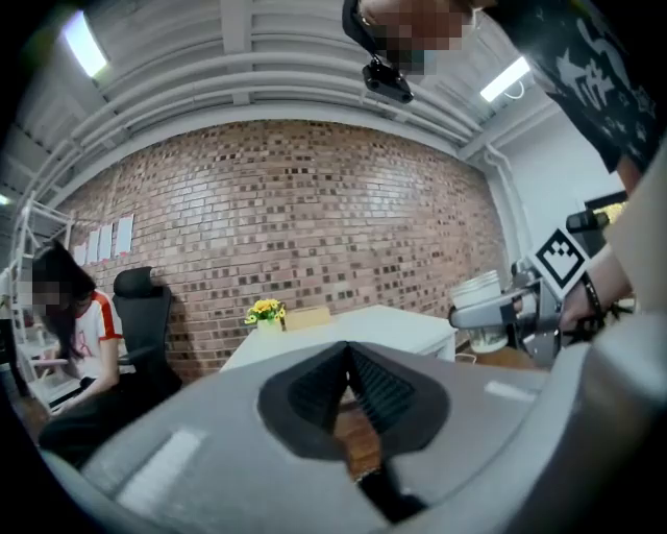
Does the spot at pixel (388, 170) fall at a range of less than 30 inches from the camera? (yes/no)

no

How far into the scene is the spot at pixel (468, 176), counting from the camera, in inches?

56.2

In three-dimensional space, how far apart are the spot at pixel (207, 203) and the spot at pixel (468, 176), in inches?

102.3

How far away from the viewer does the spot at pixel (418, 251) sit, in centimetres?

107.7

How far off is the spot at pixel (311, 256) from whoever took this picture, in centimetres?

88.9

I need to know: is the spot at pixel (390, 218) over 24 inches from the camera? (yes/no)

yes

